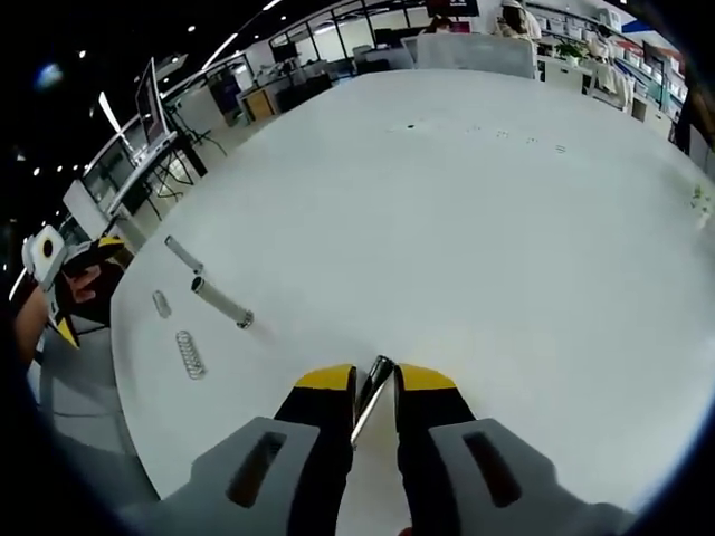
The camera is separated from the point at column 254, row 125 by 368.8 cm.
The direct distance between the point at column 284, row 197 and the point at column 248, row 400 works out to 22.4 cm.
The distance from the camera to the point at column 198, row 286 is 12.7 cm.
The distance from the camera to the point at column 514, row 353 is 10.9 cm.
